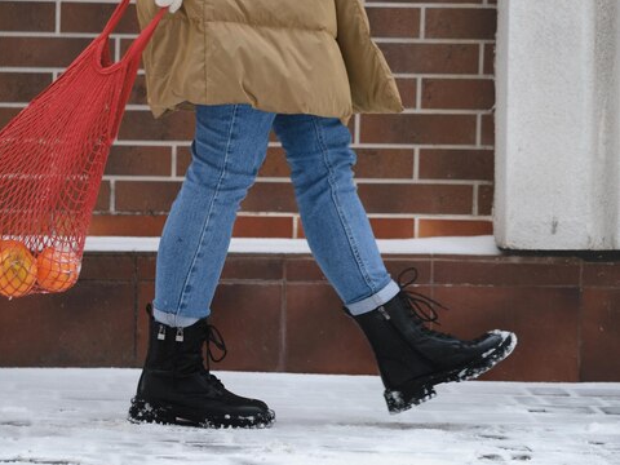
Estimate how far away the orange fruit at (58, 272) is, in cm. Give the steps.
Edges: (56, 247), (56, 293)
True size ≈ 10.6 cm
Size in the image = 293 - 247 = 46 px
Focal length ≈ 2580 px
Distance = focal length · true size / size in the image = 2580 · 10.6 / 46 = 594.5 cm
